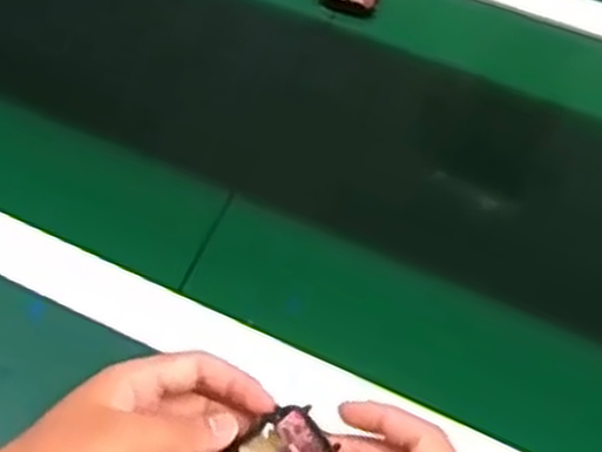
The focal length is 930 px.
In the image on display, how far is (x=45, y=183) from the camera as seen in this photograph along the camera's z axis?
0.60 metres

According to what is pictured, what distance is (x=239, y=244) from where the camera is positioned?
614mm

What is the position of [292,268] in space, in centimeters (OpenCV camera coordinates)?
(-0.9, 2.7, 62.7)

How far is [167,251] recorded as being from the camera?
0.60m

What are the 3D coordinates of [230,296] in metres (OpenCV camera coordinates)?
(-0.047, 0.045, 0.603)

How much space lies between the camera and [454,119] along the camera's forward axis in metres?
1.19

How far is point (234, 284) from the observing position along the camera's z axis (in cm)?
60.5

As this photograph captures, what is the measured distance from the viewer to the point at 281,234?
63.1 cm

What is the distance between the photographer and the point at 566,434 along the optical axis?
61.0cm

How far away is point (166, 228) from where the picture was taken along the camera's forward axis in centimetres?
60.6

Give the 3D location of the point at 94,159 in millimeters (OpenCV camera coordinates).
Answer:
(-142, -46, 625)

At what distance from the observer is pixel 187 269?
0.59 metres
